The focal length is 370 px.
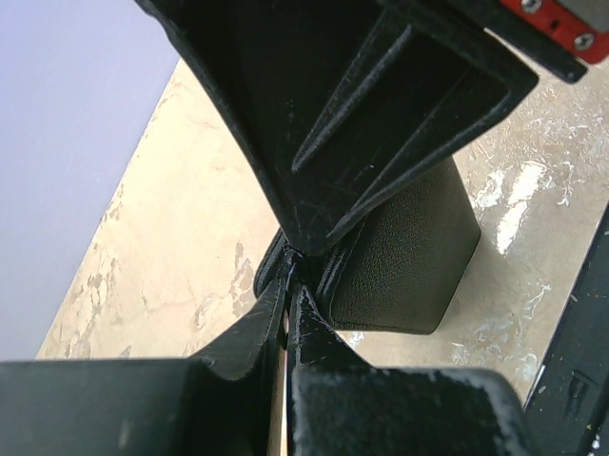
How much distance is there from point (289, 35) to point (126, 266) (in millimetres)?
608

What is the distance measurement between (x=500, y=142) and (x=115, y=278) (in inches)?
22.96

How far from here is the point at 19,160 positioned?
58.1 centimetres

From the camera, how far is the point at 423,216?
0.646 ft

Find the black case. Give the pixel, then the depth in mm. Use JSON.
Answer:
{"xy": [409, 257], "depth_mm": 202}

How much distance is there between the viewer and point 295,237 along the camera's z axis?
4.52 inches

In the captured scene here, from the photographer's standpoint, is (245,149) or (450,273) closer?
(245,149)

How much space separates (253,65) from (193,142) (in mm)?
552

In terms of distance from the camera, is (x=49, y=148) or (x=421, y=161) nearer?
(x=421, y=161)

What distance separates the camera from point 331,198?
103 millimetres

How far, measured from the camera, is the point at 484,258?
306 millimetres

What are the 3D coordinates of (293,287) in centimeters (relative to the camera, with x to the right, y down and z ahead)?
(-0.6, 2.0, 13.2)

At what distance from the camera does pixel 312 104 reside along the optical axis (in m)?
0.08

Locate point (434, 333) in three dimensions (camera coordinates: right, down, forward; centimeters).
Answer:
(10.4, 8.6, 31.0)

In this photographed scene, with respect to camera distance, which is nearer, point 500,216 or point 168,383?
point 168,383

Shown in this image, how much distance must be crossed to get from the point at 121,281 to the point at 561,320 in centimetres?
58.4

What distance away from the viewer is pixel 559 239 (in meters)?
0.28

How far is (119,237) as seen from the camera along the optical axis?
0.63 m
